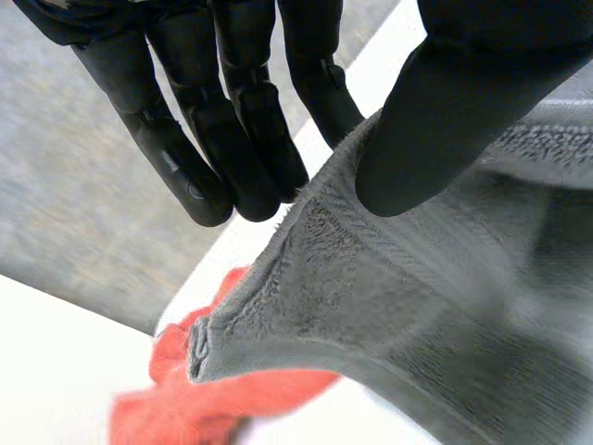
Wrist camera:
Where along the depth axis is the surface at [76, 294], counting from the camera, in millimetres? 555
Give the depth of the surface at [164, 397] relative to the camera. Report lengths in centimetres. 33.7
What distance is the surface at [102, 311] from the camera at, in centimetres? 57.8
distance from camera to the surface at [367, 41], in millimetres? 614
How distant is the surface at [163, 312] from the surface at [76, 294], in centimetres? 13.6
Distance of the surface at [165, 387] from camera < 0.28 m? no
